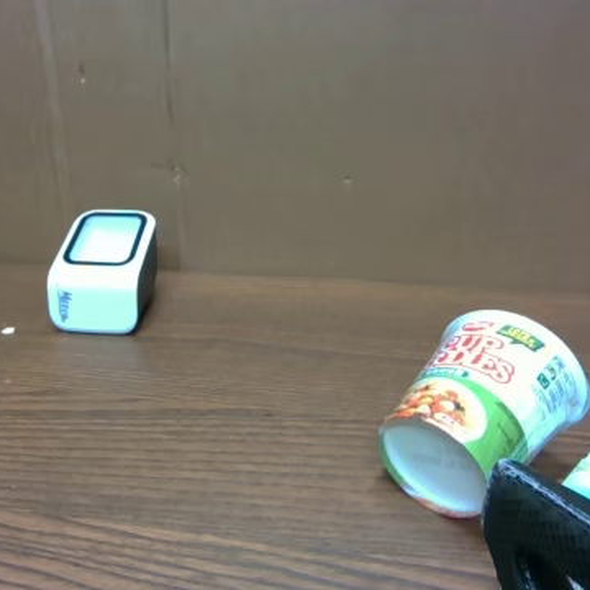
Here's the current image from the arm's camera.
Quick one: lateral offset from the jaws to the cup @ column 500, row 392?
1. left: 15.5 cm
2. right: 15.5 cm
2
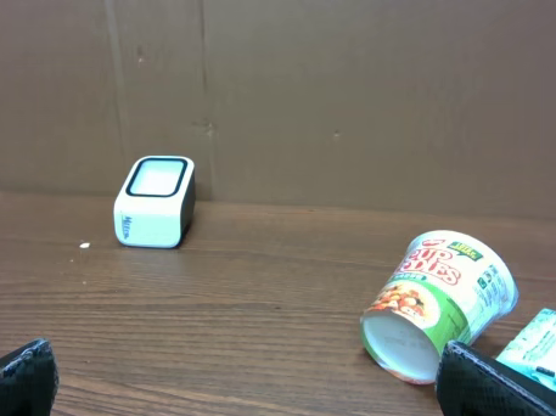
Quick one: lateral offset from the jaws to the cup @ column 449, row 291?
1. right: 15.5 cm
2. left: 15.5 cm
1
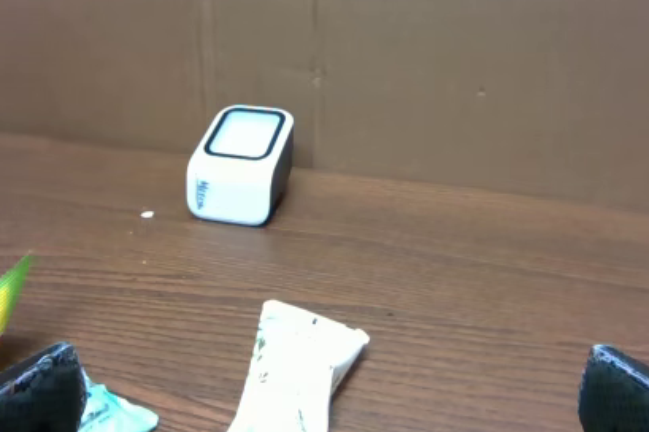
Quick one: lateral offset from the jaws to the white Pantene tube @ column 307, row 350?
Left: 1.5 cm.
